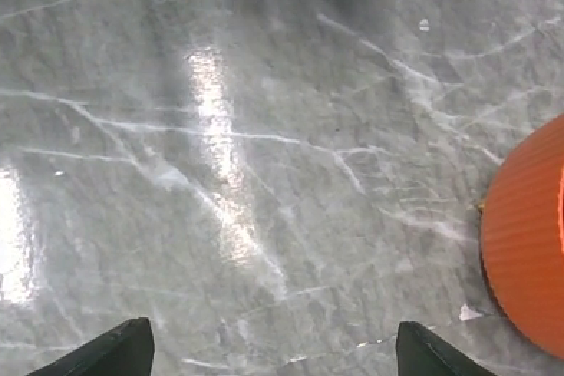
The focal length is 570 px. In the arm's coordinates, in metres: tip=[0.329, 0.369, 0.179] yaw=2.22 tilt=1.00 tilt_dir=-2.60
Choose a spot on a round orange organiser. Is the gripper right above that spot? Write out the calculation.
Round orange organiser: at (556, 205)
Spot straight below the gripper: (233, 332)
Offset right in the image ≈ 0.133 m
Offset up in the image ≈ 0.055 m
Image right, in the arm's axes = (cos(yaw), sin(yaw)) = (cos(2.22), sin(2.22)) = (-0.605, 0.797)
Image up, in the arm's axes = (-sin(yaw), cos(yaw)) = (-0.797, -0.605)
Move = offset right * image right + offset up * image up = 0.133 * (-0.605, 0.797) + 0.055 * (-0.797, -0.605) = (-0.124, 0.073) m
Goal = tip + move = (0.329, 0.369) + (-0.124, 0.073) = (0.205, 0.442) m
Length of the move = sqrt((-0.124)^2 + 0.073^2) = 0.144 m
Lined up (within 0.02 m)? 0.144 >= 0.02, so no
